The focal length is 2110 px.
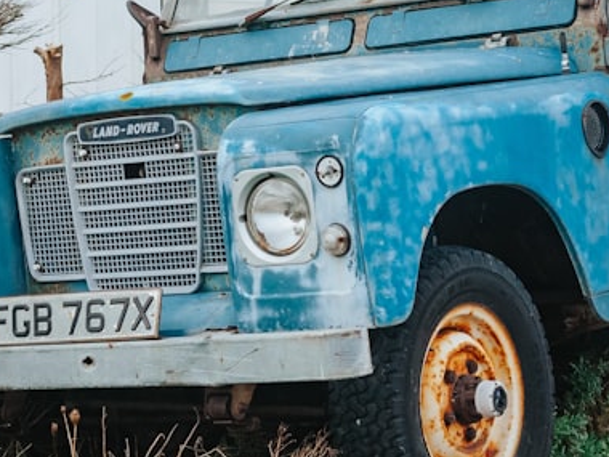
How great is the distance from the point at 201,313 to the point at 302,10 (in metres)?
1.62

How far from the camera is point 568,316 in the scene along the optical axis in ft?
22.7

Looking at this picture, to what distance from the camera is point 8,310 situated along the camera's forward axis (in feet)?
20.9

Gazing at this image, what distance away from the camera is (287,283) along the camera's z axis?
5.80 metres

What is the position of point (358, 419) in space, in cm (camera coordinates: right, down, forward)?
(15, 53, 593)

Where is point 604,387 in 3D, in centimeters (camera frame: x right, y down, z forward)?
(111, 59, 778)

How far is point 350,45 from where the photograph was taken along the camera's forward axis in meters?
7.19

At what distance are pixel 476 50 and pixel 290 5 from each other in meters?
0.85

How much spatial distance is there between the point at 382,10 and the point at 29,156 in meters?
1.37

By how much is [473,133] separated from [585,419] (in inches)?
56.3

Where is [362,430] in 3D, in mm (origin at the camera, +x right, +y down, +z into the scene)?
(164, 565, 5926)

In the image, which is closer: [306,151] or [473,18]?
[306,151]

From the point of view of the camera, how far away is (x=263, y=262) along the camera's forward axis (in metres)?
5.83

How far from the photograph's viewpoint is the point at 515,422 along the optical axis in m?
6.36

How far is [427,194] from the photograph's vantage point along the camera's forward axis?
19.4 ft

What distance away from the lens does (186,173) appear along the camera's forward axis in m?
6.20

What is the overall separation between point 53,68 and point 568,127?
135 inches

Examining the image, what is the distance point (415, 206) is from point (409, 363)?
443mm

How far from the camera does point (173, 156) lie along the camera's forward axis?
245 inches

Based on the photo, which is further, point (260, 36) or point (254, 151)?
point (260, 36)

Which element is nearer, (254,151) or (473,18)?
(254,151)
